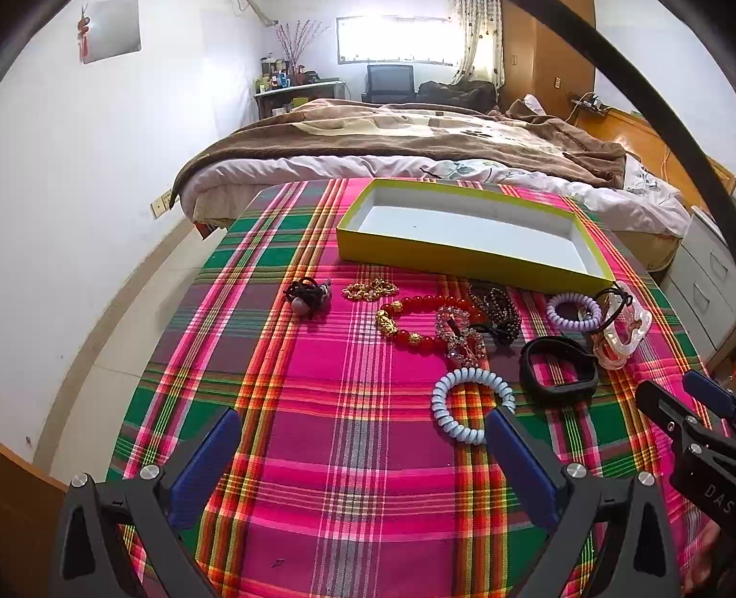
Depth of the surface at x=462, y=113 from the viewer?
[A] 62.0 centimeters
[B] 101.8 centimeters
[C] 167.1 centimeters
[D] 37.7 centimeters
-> C
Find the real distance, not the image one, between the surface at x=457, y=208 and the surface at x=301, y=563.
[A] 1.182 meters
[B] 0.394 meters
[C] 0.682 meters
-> B
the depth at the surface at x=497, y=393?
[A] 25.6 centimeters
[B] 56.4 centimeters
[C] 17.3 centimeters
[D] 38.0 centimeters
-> C
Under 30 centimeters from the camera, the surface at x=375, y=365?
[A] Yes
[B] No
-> A
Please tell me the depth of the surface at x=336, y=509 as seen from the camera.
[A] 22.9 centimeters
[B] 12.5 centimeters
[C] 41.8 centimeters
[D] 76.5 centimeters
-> B
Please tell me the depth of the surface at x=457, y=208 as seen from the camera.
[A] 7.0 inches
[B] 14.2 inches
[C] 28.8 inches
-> B
